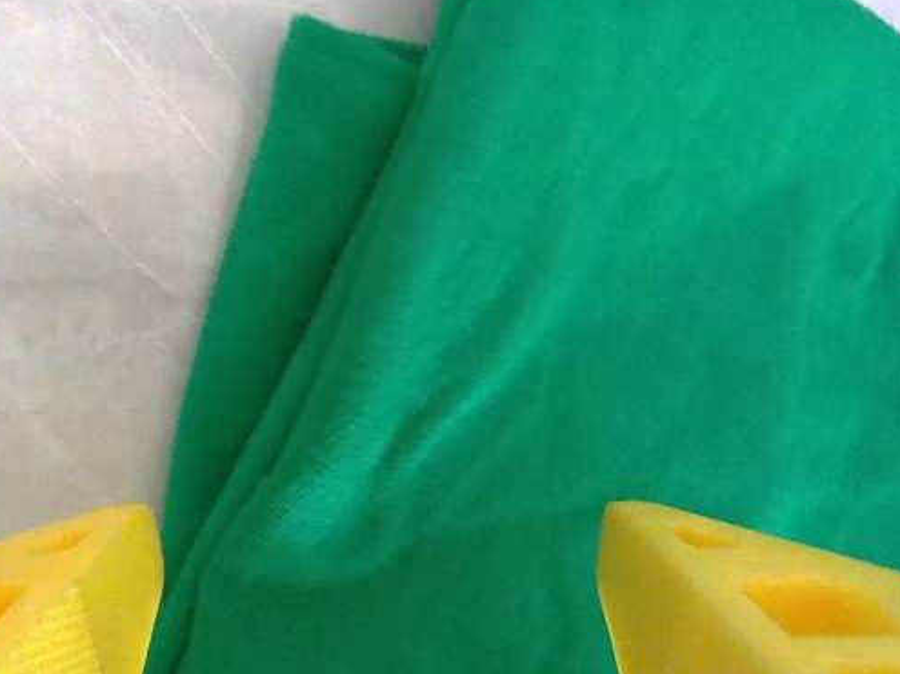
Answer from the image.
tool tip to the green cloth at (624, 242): 8.7 cm
